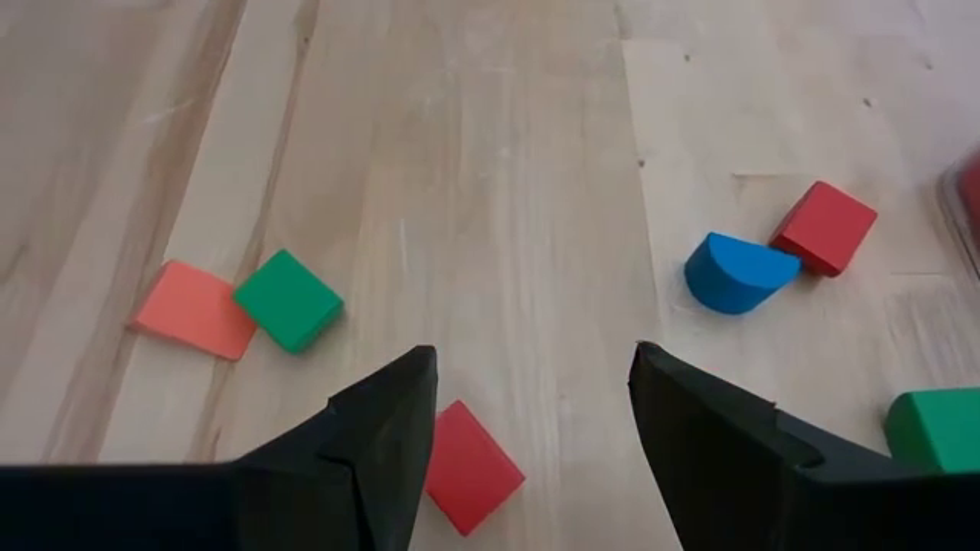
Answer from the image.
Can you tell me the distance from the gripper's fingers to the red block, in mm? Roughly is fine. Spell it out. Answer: Eighty-eight millimetres
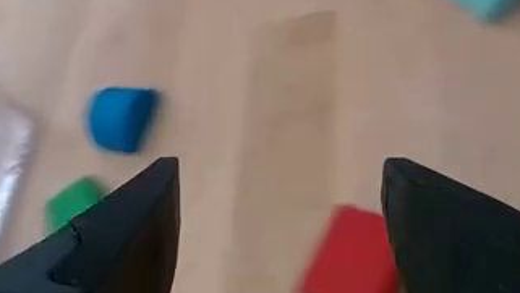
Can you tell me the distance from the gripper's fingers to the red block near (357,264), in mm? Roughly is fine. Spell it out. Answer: Eighty-nine millimetres
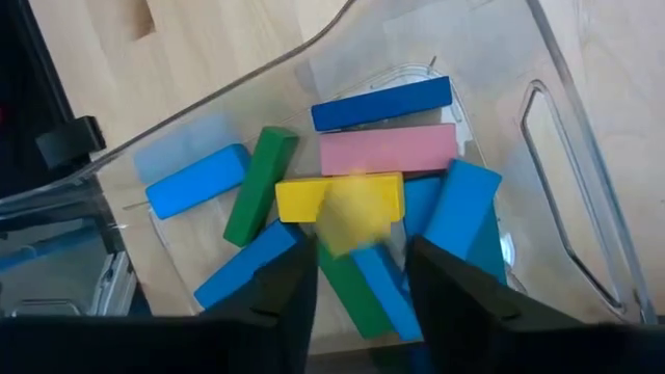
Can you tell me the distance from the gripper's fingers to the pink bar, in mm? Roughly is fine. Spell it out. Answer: Eighty-seven millimetres
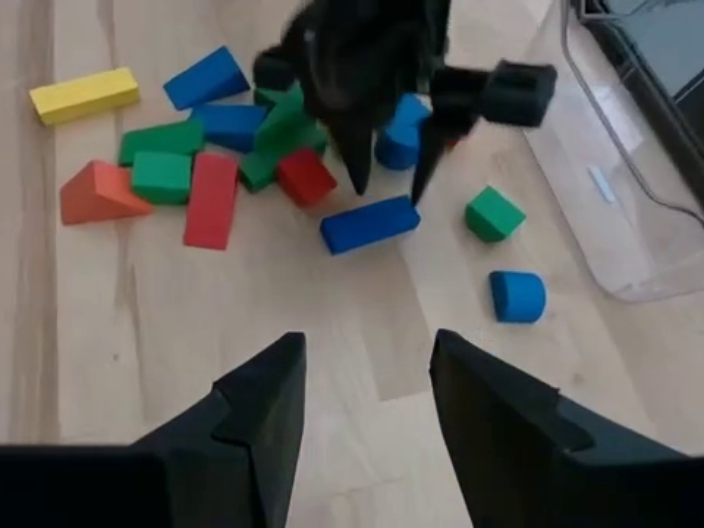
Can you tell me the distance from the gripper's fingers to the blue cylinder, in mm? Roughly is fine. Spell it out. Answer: Two hundred fifty-six millimetres
